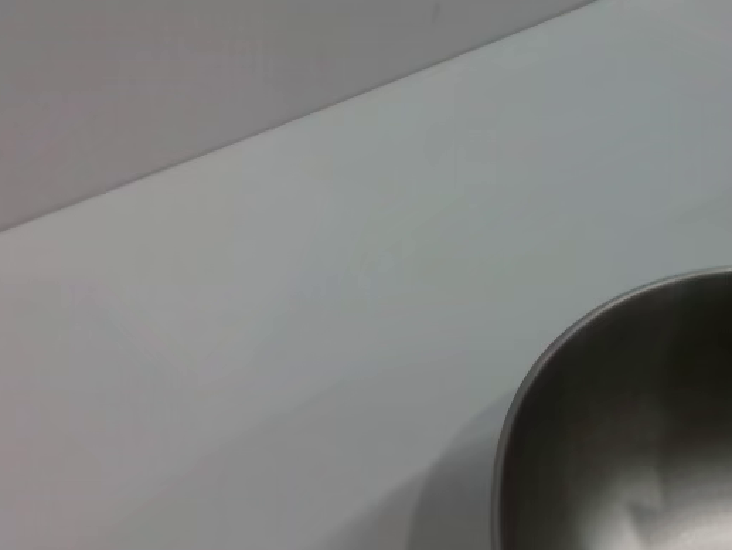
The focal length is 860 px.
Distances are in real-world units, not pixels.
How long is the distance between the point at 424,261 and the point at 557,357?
15.2cm

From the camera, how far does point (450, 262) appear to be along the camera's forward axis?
0.434m

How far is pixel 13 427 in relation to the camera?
0.361m

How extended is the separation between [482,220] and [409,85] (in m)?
0.142

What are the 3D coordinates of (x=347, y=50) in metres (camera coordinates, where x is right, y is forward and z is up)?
(-0.011, 0.523, 0.136)

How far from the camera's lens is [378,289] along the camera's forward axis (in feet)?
1.379

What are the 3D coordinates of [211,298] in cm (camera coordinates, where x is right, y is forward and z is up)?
(-7.4, 41.6, -1.1)

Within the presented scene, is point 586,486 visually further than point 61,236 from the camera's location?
No

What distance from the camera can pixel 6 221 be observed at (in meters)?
0.450

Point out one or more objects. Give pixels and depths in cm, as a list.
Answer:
- bowl (676,448): 31.6 cm

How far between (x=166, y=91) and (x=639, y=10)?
14.54 inches

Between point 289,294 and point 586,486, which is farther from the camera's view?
point 289,294

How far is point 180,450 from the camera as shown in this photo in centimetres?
35.2

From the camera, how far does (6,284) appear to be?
42.4 centimetres

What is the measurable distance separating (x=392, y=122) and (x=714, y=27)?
26.3 centimetres

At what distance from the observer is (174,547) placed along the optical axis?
320mm

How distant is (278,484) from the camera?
1.115ft

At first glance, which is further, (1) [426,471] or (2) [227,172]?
(2) [227,172]
